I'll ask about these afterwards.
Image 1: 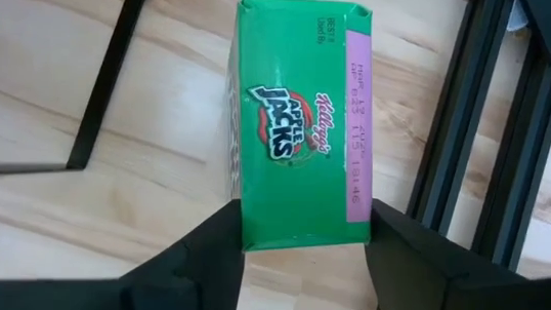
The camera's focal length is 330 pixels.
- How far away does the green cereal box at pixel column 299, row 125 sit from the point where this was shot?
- Around 3.5 inches.
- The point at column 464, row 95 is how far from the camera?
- The camera is 8.6 inches from the point at column 464, row 95.
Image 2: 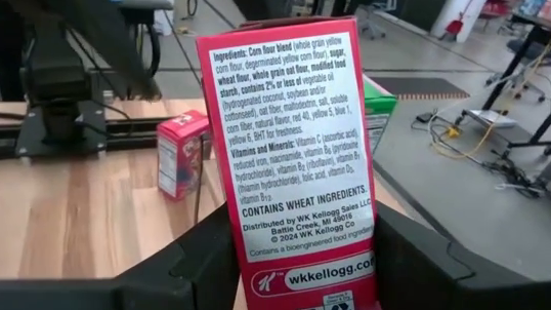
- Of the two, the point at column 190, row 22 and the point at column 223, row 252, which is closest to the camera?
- The point at column 223, row 252 is closer to the camera.
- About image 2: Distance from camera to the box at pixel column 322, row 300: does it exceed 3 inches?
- Yep
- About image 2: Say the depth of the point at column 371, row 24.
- I'd say 185.2 inches.
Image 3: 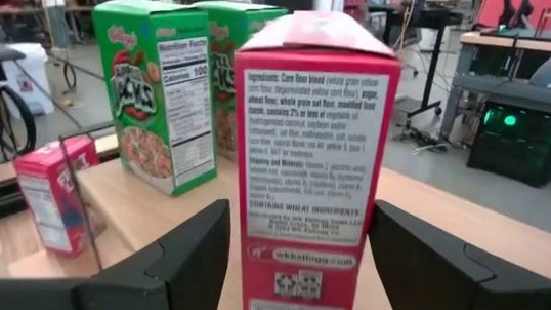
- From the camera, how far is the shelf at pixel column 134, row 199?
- That's 9.1 inches.
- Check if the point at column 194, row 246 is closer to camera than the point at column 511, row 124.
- Yep
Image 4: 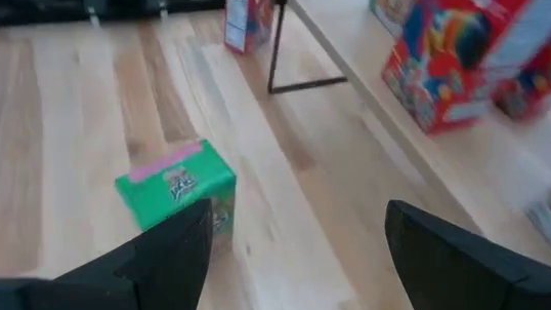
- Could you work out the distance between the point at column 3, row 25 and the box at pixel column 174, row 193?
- Looks like 19.6 inches.
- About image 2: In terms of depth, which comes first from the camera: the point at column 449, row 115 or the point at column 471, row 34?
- The closer one is the point at column 449, row 115.
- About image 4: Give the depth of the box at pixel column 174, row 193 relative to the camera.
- 8.6 inches, roughly.
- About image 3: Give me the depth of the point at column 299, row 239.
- Approximately 4.3 inches.
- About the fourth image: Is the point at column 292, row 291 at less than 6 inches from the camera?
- Nope
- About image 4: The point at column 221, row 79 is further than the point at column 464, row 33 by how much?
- Estimated 11.3 inches.
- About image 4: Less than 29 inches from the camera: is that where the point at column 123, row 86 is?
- Yep
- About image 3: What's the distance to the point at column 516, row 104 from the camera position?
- 78.9 inches, roughly.
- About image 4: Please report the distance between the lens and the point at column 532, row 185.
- I'd say 8.8 inches.
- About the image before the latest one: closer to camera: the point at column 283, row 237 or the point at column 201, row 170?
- The point at column 283, row 237 sits closer.
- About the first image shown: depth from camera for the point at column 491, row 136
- The camera is 9.1 inches from the point at column 491, row 136.
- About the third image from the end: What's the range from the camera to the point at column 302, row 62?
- 3.4 inches, roughly.
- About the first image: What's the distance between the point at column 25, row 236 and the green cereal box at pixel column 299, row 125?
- They're about 7.7 inches apart.
